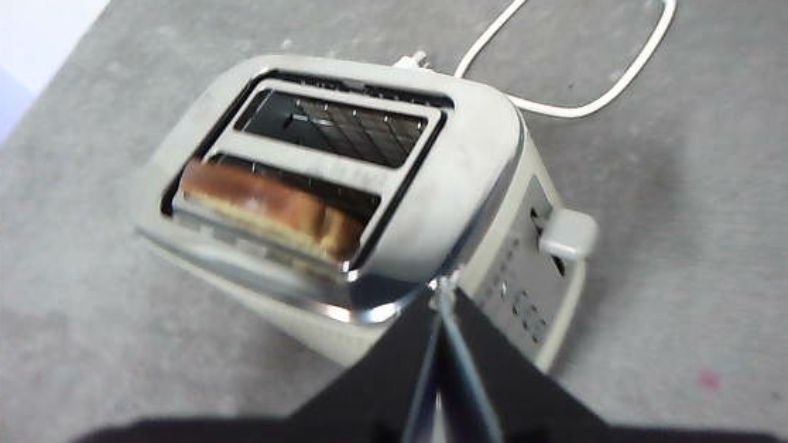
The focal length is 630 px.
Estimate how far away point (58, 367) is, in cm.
61.0
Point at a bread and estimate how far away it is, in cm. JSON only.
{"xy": [293, 216], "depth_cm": 31.1}
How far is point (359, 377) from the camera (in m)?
0.090
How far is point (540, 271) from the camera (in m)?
0.366
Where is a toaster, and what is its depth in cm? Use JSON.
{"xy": [324, 188], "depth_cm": 35.2}
